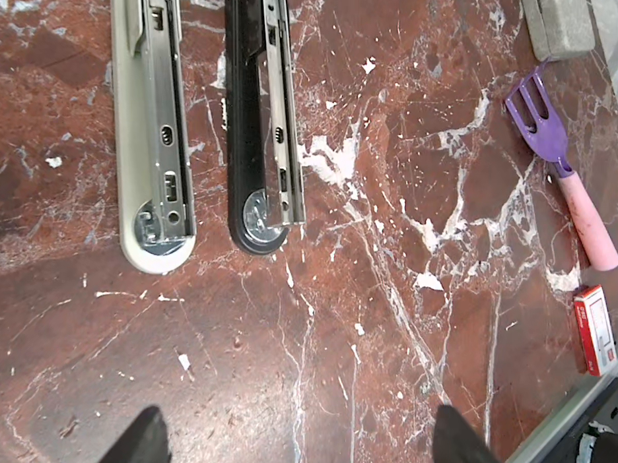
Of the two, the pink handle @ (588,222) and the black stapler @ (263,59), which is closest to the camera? the black stapler
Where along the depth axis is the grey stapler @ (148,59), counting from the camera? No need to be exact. 207 mm
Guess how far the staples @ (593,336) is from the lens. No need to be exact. 450 mm
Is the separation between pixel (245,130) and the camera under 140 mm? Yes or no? no
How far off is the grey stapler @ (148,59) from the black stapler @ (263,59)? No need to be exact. 64 mm
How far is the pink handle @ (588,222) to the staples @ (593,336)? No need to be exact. 103 mm
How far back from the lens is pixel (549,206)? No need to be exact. 447 mm
